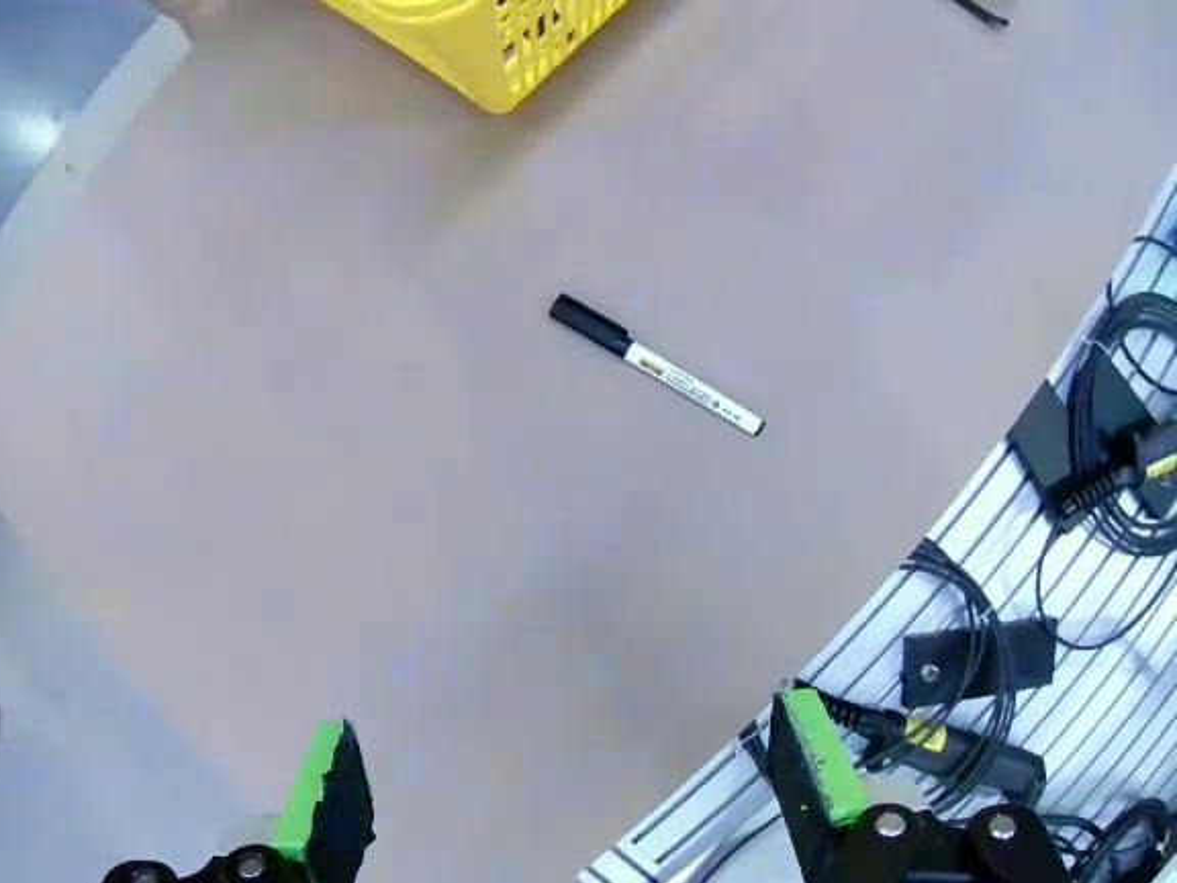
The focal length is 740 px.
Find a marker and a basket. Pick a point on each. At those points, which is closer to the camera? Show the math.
Marker: at (571, 311), depth: about 40.9 cm
Basket: at (493, 50), depth: about 30.7 cm
Compare the depths: 30.7 < 40.9
Closer to the camera: basket
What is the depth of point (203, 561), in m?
0.460
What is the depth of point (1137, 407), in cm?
47.8
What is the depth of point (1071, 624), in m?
0.515
